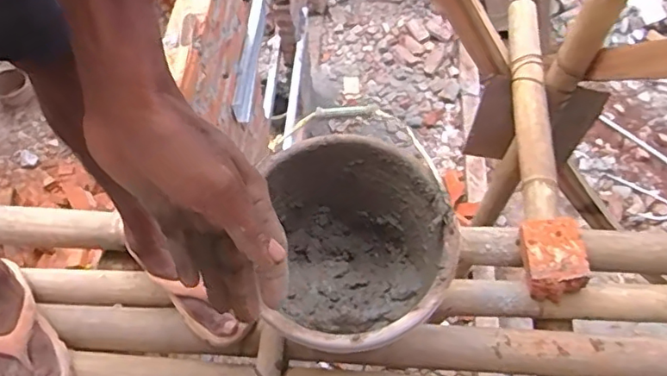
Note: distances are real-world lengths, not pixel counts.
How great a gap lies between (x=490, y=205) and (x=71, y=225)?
3.232 ft

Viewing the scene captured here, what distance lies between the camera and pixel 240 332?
788mm

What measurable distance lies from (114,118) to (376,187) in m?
0.518

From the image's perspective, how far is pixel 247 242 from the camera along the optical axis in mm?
314

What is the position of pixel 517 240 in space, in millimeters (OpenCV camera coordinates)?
(273, 77, 832)

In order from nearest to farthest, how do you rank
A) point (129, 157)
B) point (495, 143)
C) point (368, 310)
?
point (129, 157) → point (368, 310) → point (495, 143)

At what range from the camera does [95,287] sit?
861mm

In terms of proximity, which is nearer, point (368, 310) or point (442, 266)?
point (442, 266)

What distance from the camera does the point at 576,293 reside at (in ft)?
2.615

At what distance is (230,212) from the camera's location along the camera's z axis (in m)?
0.307

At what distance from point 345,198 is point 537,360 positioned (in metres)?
0.344

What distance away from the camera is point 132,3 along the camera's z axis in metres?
0.287

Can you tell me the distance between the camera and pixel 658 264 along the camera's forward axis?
32.15 inches

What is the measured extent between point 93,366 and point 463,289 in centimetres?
54.0

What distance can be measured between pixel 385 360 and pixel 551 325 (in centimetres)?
25.3

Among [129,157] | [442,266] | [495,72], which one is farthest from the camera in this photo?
[495,72]

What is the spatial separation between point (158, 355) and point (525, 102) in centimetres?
75.7

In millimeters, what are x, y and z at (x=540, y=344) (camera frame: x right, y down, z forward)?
(285, 215, 770)

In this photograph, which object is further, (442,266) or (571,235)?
(571,235)

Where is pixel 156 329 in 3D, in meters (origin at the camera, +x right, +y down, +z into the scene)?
(-0.263, 0.209, 0.833)

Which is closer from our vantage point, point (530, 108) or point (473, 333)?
point (473, 333)

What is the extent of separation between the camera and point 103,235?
91.2 cm

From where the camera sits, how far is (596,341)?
2.532 ft
